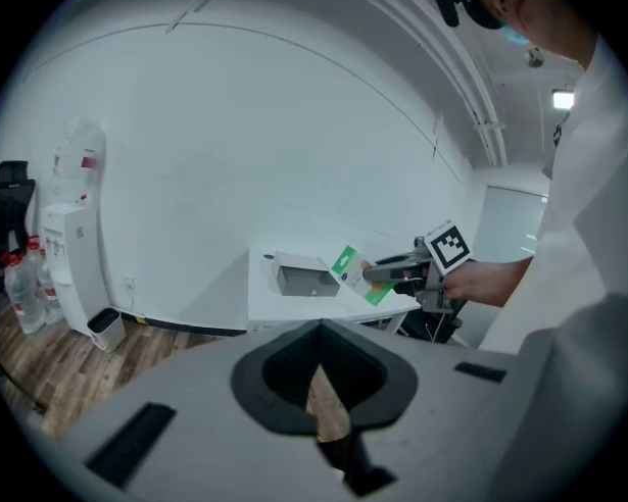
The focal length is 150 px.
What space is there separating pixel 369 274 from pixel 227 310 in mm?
1036

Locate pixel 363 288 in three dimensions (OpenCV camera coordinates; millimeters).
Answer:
(100, 77, 304)

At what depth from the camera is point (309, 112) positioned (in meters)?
0.74

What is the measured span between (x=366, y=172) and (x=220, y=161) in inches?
37.12

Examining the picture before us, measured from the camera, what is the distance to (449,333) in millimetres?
973

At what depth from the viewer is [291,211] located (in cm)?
91.6

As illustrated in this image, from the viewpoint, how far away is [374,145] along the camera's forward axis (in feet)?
3.13

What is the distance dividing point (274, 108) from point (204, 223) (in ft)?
2.51

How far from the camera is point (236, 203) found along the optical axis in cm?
78.5

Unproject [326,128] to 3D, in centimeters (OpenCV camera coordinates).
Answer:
(7.4, -77.5, 80.7)

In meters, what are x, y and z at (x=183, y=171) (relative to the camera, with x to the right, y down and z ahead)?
(-0.690, -0.410, 0.612)

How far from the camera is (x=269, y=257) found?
82.3 centimetres

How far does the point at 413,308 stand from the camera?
71.8cm

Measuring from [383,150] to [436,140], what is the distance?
0.92 meters

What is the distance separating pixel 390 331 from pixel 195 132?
1563 mm

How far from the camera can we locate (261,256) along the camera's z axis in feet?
2.64

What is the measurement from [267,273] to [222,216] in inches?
17.36

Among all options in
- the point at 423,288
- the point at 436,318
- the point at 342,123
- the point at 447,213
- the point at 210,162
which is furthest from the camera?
the point at 447,213

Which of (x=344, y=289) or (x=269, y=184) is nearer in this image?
(x=344, y=289)

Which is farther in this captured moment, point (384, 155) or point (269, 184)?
point (384, 155)

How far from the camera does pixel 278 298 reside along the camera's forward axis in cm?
50.8

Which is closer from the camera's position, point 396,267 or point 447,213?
point 396,267

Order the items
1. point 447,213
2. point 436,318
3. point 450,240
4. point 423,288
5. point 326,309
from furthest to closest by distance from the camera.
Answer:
point 447,213
point 436,318
point 326,309
point 423,288
point 450,240
